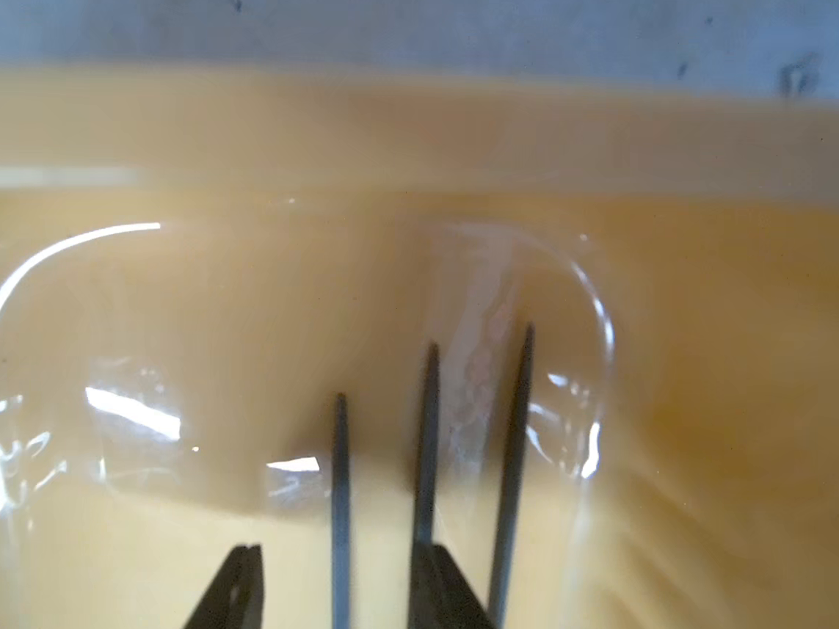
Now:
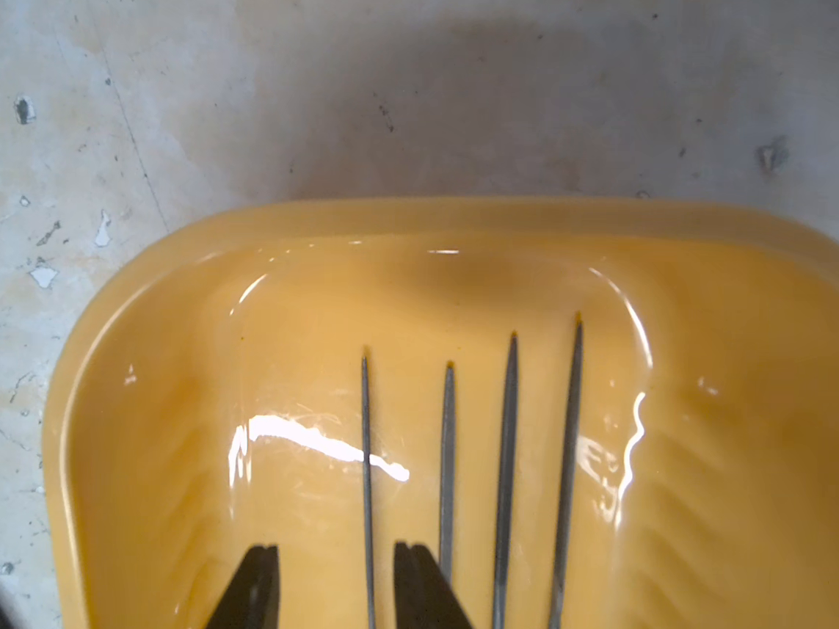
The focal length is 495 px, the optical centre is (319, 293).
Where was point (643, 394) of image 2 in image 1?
[600, 423]
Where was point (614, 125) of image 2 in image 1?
[588, 20]
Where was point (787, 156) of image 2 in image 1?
[818, 81]
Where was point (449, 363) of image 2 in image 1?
[340, 393]
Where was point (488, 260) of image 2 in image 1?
[398, 232]
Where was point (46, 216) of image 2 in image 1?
out of view
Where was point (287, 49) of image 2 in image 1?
out of view
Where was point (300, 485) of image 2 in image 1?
[125, 573]
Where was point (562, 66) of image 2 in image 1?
out of view
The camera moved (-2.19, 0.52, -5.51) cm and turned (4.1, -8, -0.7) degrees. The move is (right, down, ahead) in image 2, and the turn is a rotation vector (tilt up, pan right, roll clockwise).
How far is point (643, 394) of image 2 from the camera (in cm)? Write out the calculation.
In image 1: (600, 423)
Lens distortion: small
Corrected for the turn = (600, 423) rotated by (-4.1, 8, 0.7) degrees = (706, 481)
Shift in y = 481 - 394 = 87 px
Pixels from centre = 481 - 293 = 188 px
Depth = (focal length × move down - pixels from centre × move ahead) / shift = (495 × 0.52 - 188 × (-5.51)) / 87 = (257.4 - (-1035.88)) / 87 = 1293.28 / 87 = 14.9 cm
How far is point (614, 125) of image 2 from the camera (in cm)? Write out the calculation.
In image 1: (588, 20)
Lens distortion: small, but non-square pixels can throw off triangulation
Depth by eye ≈ 13.8 cm
